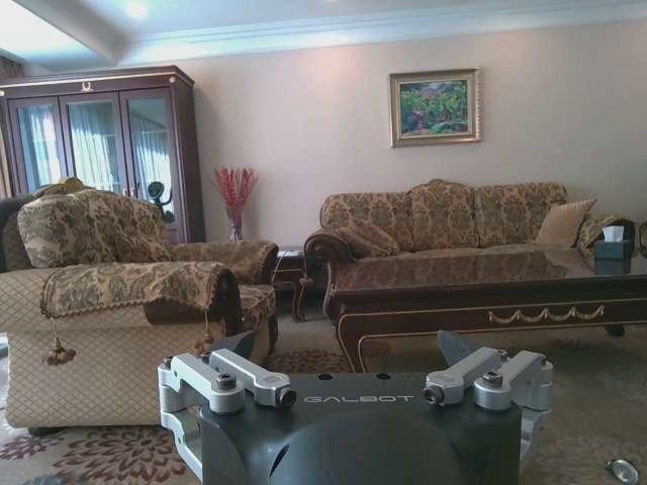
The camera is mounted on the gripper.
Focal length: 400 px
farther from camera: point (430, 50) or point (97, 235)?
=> point (430, 50)
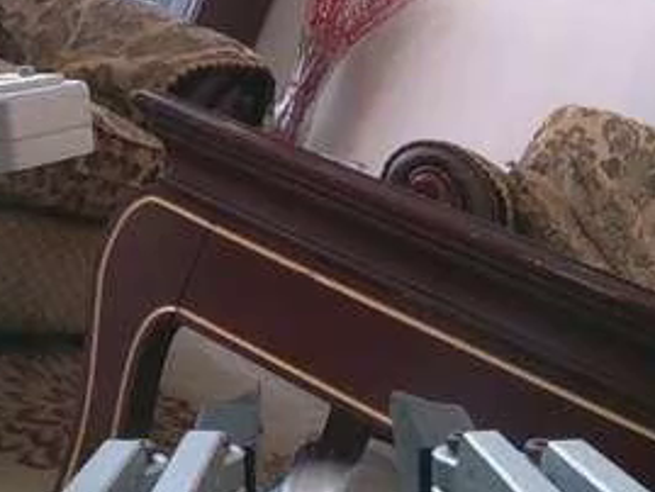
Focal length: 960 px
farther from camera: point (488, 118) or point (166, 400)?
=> point (488, 118)
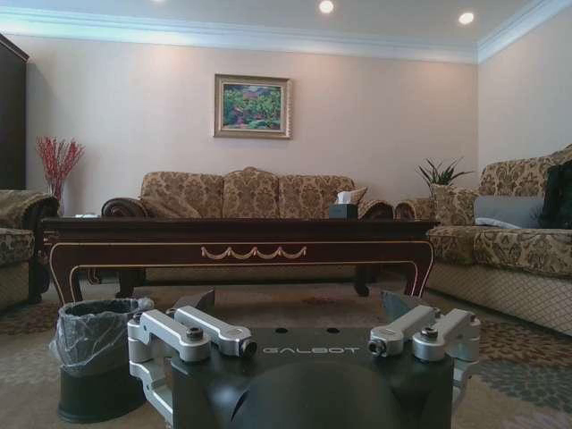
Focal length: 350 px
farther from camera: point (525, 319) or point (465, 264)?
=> point (465, 264)
